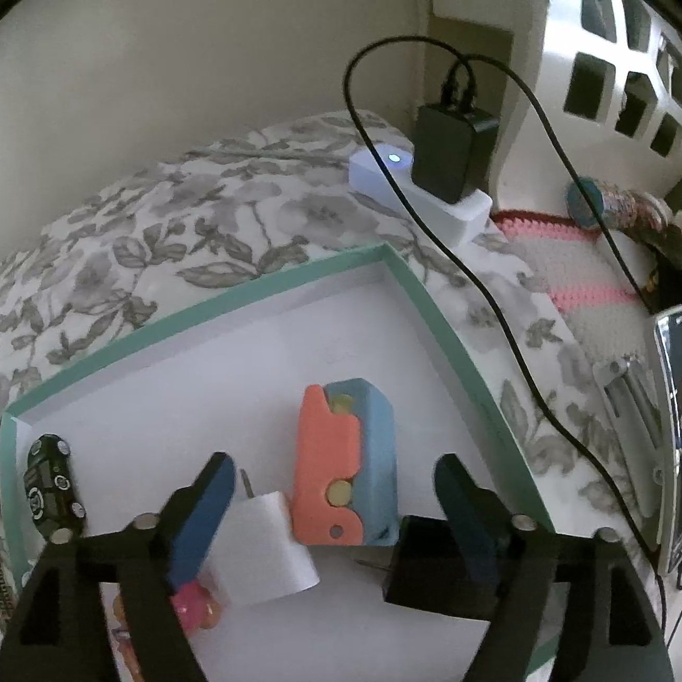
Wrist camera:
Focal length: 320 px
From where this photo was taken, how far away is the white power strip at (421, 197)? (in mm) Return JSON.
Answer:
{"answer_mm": 198}
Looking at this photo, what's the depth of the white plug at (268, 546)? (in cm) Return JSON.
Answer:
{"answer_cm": 10.9}
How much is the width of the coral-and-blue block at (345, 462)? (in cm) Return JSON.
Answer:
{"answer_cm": 4.1}
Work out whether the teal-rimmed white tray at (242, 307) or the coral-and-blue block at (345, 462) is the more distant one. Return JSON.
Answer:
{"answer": "teal-rimmed white tray"}
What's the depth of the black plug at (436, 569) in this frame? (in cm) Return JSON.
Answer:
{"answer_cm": 9.5}
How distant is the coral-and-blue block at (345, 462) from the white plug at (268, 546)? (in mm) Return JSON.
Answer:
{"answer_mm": 45}
